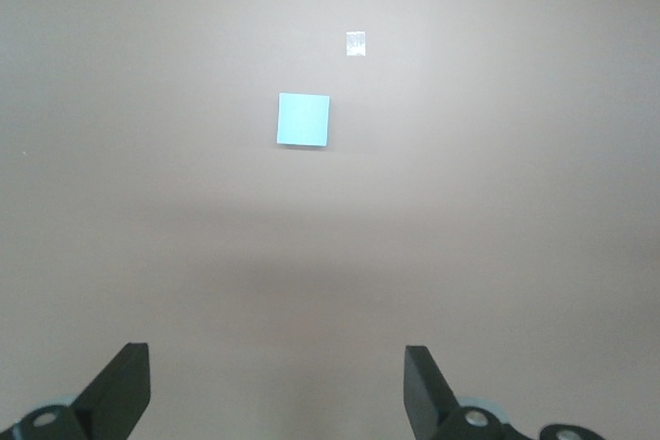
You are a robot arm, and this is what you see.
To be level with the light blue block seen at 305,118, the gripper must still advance 37.9 cm.
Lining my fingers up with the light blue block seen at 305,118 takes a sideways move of 0.9 cm to the right.
